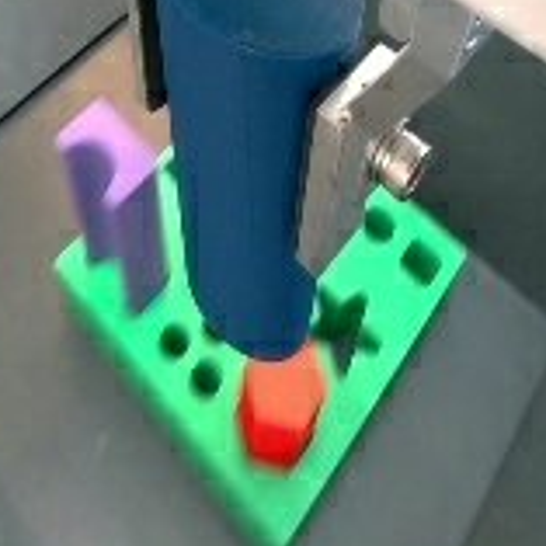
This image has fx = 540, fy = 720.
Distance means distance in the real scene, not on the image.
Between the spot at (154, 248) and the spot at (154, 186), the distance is 1.8 inches.
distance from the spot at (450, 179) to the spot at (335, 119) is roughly 16.1 inches
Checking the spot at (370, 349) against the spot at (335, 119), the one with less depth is the spot at (335, 119).
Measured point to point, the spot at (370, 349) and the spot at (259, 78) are 12.4 inches apart.
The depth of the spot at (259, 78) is 4.6 inches.
